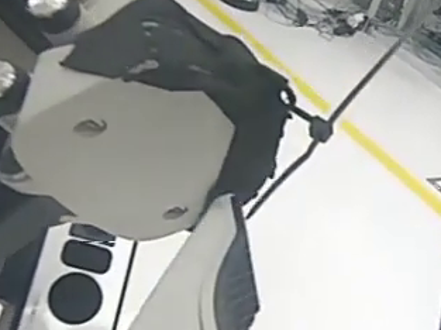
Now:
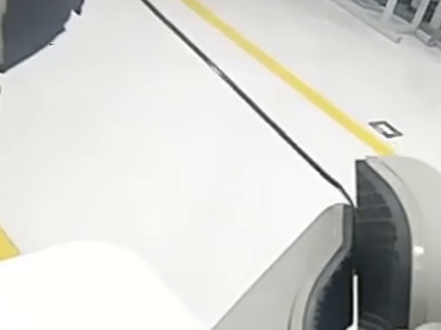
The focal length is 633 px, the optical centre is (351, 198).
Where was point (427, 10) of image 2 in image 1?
out of view
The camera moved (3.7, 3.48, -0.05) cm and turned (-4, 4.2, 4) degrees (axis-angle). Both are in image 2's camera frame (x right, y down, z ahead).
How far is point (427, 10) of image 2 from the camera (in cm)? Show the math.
Match in image 1: out of view, so can't triangulate
Estimated depth: about 421.4 cm
